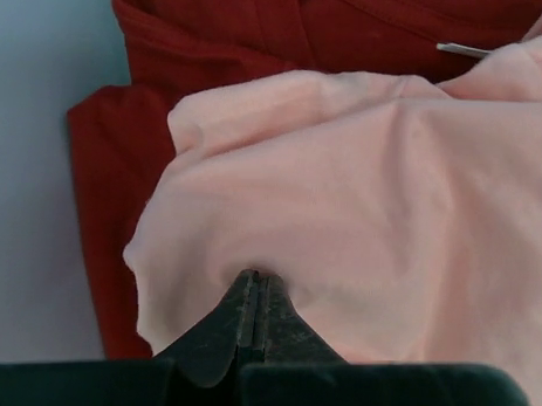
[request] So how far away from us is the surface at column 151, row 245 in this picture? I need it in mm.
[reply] 148 millimeters.
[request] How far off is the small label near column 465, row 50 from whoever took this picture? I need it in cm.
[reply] 17.2 centimeters.
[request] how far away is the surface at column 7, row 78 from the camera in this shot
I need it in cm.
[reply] 18.0 centimeters.
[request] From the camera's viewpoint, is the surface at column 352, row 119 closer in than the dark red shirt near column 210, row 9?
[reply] Yes.
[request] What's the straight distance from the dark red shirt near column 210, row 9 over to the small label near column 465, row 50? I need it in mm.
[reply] 105 millimeters.
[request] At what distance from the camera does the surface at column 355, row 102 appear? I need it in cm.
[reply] 14.6 centimeters.
